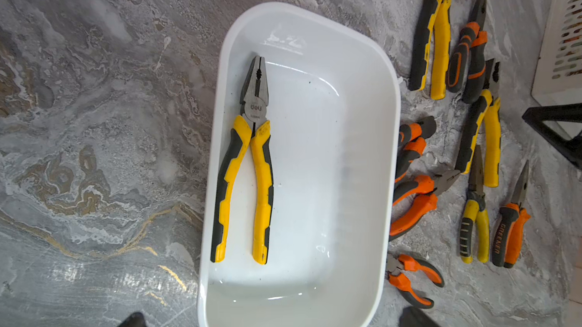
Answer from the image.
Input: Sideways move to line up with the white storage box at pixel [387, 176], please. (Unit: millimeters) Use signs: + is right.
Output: +99
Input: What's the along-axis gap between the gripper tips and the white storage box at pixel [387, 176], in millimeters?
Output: 139
